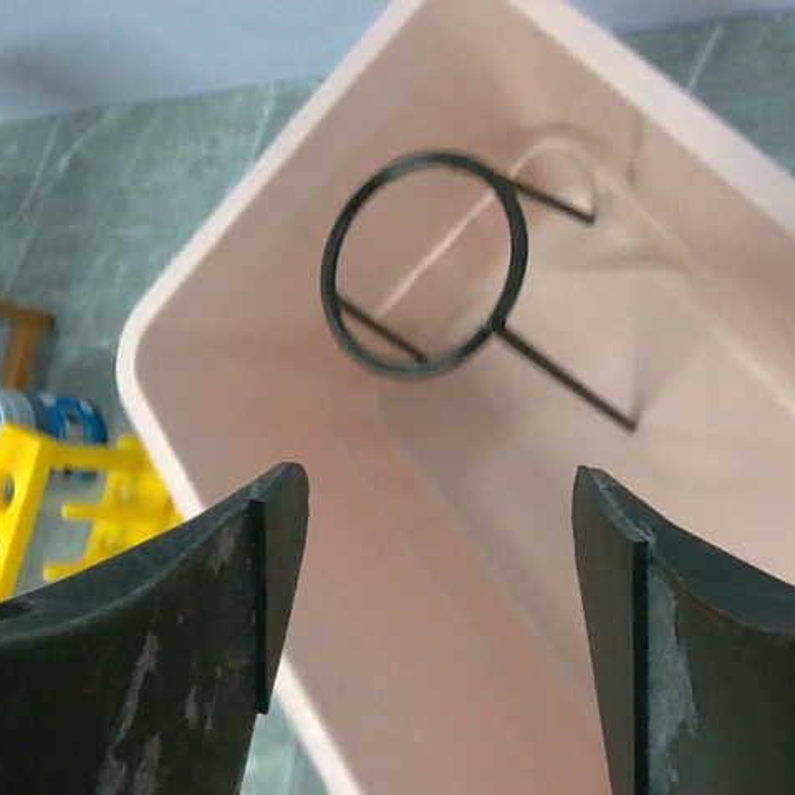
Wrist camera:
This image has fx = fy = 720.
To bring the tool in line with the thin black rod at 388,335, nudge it left.
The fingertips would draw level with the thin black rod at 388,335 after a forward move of 17.3cm.
